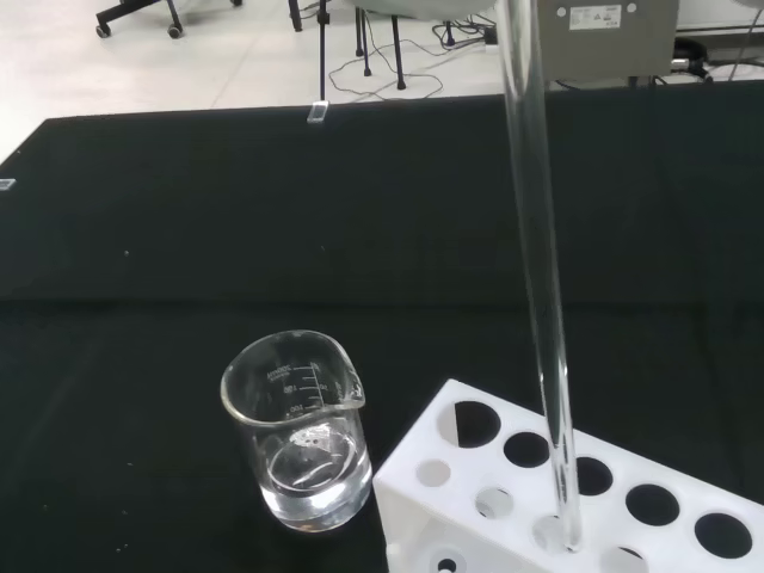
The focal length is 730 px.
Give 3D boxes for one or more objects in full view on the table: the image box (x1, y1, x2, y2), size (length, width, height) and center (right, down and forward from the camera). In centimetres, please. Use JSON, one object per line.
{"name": "clear glass beaker", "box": [221, 331, 371, 532], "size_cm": [6.7, 6.5, 9.8], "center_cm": [-4.4, 8.3, 40.8]}

